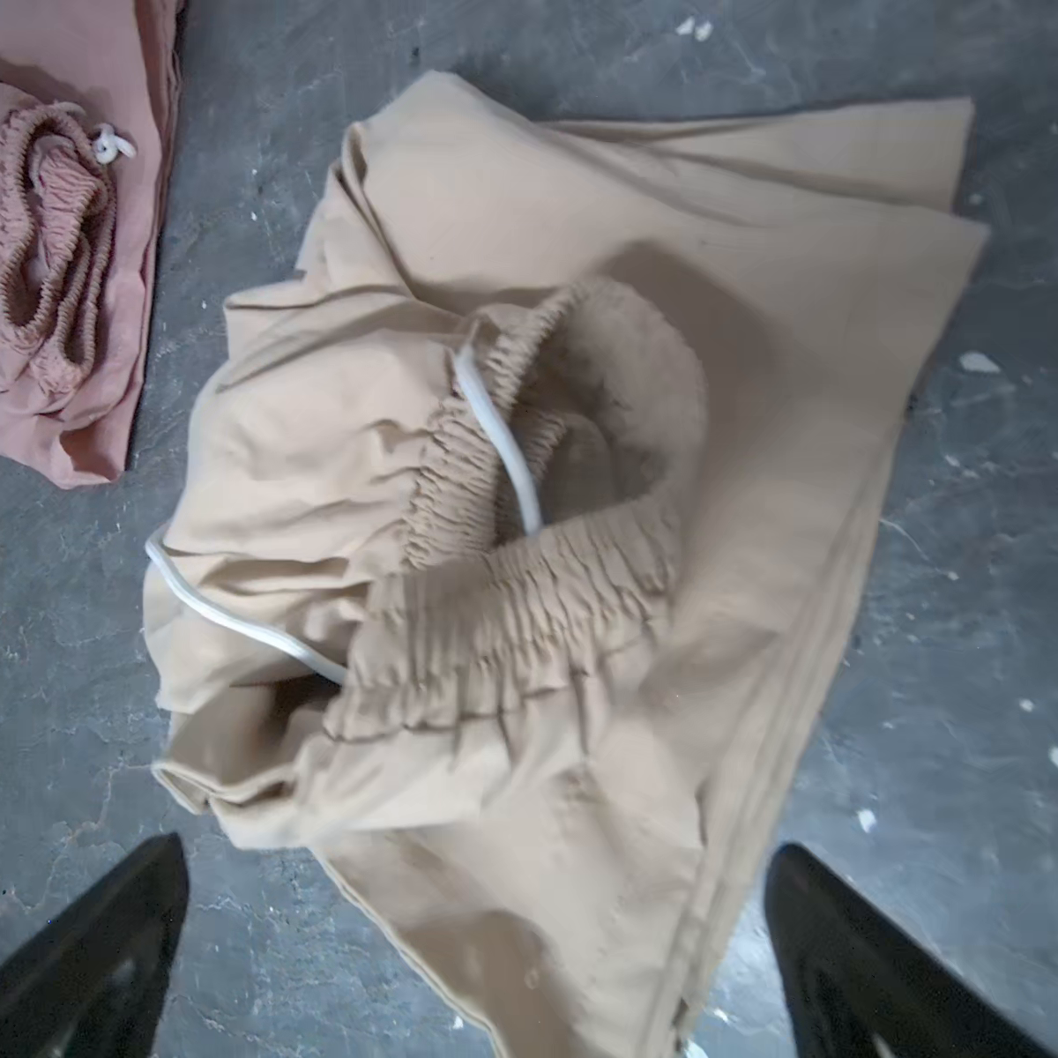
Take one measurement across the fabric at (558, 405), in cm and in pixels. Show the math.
Physical size ≈ 29.7 cm
Edges: (381, 926), (655, 124)
Apparent size = √((655 − 381)² + (926 − 124)²) = 848 px
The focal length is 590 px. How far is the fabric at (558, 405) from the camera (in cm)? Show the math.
Distance from the camera = focal length × physical size / apparent size = 590 × 29.7 / 848 = 20.7 cm
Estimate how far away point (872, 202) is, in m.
0.18
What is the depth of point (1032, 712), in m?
0.16
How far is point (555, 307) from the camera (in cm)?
16.6
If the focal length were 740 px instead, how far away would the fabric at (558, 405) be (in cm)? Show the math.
Distance from the camera = focal length × physical size / apparent size = 740 × 29.7 / 848 = 25.9 cm
